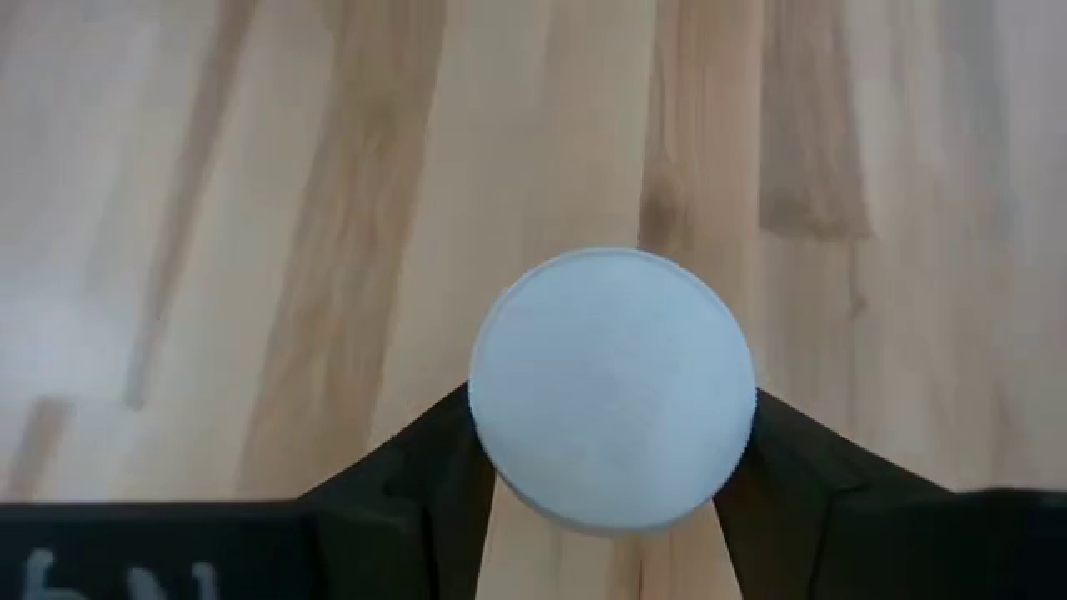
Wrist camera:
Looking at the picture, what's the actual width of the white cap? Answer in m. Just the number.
0.044
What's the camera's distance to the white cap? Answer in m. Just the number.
0.080
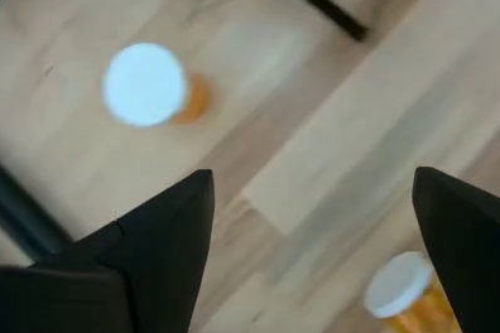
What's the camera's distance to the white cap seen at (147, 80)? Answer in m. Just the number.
0.225
